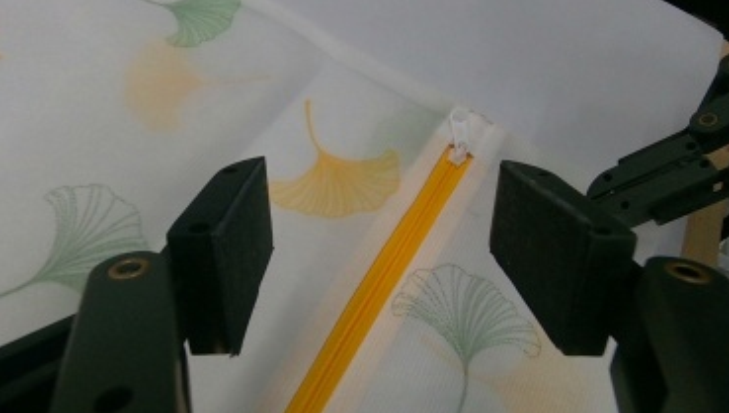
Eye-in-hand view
<question>Let me know the depth of point column 421, row 352. Use cm. Format: JSON</question>
<answer>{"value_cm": 15.0}</answer>
<question>Please compute the straight-line distance between point column 188, row 121 and point column 421, row 352. Use cm. Format: JSON</question>
<answer>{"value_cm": 12.9}</answer>
<question>point column 271, row 72 further from lens than point column 514, row 194
Format: JSON</question>
<answer>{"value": true}</answer>
<question>Does point column 188, row 121 fall at a range of less than 9.3 cm from the camera? Format: JSON</question>
<answer>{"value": false}</answer>
<question>What is the depth value of point column 443, row 283 in cm? Format: JSON</question>
<answer>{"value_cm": 16.3}</answer>
<question>how far away is point column 405, row 230 from the camera in this shot
Use cm. Format: JSON</question>
<answer>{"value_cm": 17.0}</answer>
